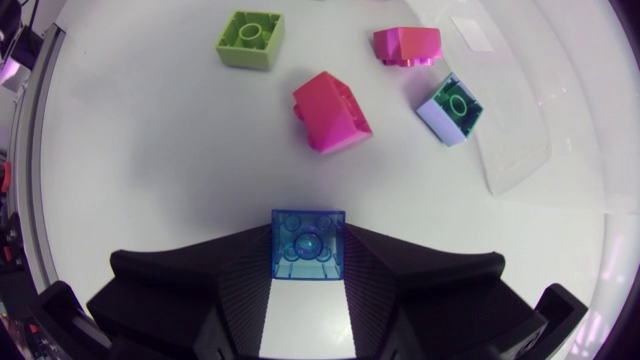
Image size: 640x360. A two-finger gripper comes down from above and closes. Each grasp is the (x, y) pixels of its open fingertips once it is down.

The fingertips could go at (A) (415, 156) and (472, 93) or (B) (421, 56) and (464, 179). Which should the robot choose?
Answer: A

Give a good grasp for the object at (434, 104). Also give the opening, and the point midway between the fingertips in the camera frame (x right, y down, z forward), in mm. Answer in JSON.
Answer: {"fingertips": [[408, 91], [461, 154]], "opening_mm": 53, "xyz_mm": [78, -28, 124]}

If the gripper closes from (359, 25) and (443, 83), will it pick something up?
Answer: No

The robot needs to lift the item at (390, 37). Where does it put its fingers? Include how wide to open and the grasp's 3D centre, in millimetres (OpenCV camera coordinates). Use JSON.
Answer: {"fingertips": [[371, 20], [409, 94]], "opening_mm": 60, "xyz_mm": [50, -73, 125]}

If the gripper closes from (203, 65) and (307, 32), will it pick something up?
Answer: Yes

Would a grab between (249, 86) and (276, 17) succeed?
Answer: Yes

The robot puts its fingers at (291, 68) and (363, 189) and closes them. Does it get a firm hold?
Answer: Yes

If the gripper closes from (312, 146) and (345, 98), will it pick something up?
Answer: No

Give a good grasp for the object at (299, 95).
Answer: [[281, 141], [377, 106]]

